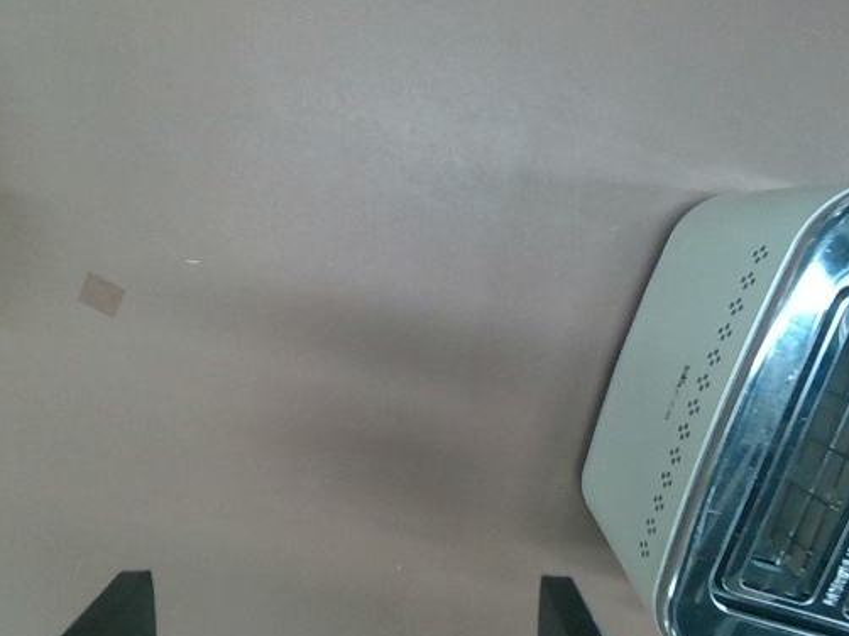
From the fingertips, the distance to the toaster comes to 21.5 cm.
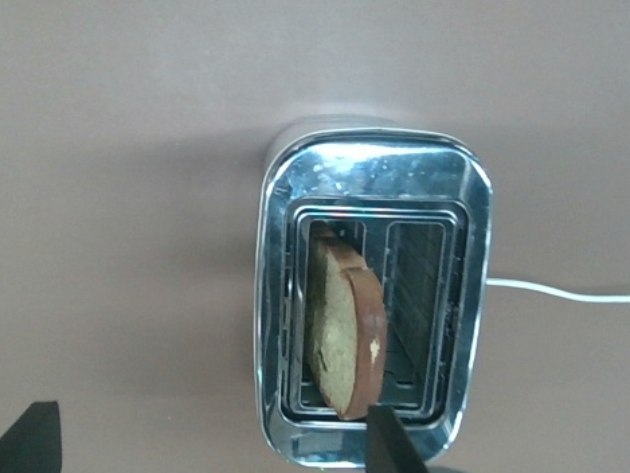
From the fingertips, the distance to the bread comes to 16.9 cm.
